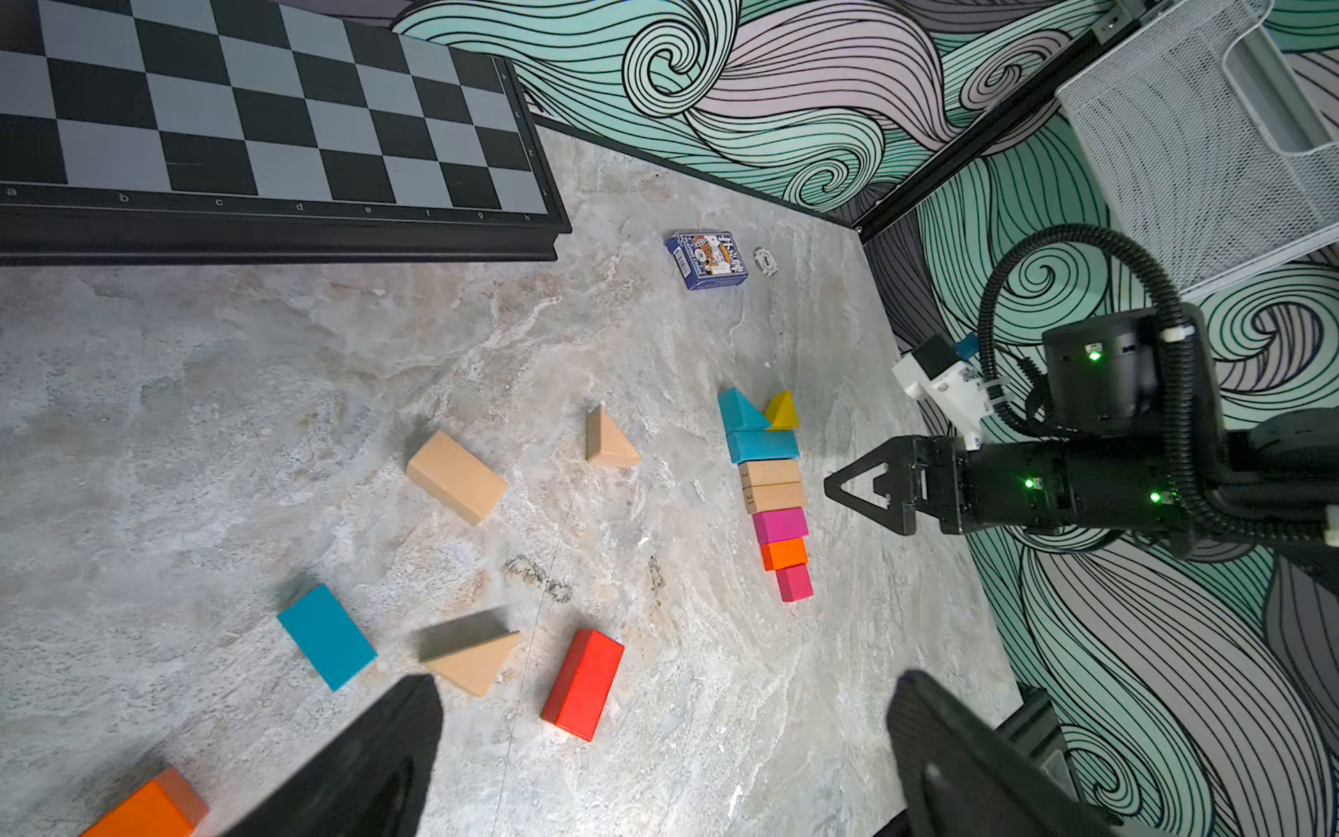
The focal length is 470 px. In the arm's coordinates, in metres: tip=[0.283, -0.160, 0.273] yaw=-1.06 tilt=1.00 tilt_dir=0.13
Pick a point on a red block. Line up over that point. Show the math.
Red block: pixel (583, 681)
Where the gripper would land: (461, 669)
Gap right in the picture ≈ 0.078 m
Gap up in the picture ≈ -0.007 m
Picture right, in the arm's axes = (cos(yaw), sin(yaw)) = (cos(-1.06), sin(-1.06)) = (0.489, -0.872)
Picture up, in the arm's axes = (-sin(yaw), cos(yaw)) = (0.872, 0.489)
Move = gap right × picture right + gap up × picture up = 0.078 × (0.489, -0.872) + (-0.007) × (0.872, 0.489) = (0.032, -0.071) m
Target = tip + move = (0.283, -0.160) + (0.032, -0.071) = (0.315, -0.231) m
Distance to move = √(0.032² + (-0.071)²) = 0.078 m
Already lined up (within 0.02 m)? 0.078 ≥ 0.02, so no
